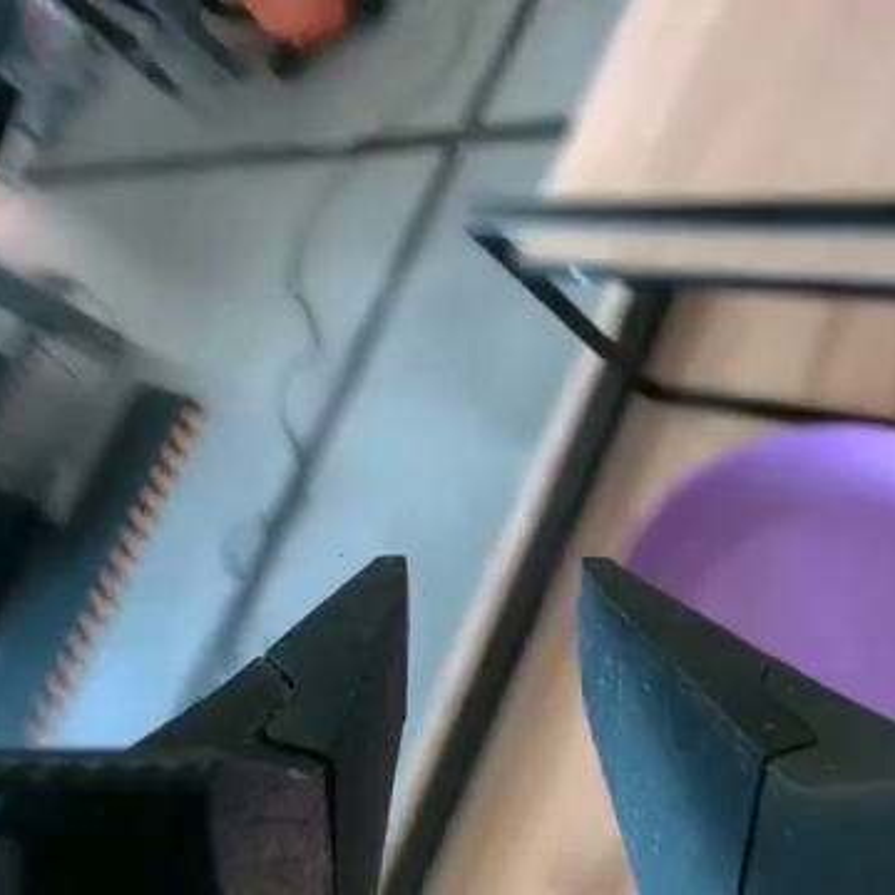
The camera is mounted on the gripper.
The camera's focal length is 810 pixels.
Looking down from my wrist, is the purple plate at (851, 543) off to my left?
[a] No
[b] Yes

a

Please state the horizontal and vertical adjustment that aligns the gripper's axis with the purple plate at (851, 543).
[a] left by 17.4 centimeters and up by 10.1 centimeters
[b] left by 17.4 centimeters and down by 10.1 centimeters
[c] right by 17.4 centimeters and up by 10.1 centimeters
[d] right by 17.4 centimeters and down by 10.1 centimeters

d

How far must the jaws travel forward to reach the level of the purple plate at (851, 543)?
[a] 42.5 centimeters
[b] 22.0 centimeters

b

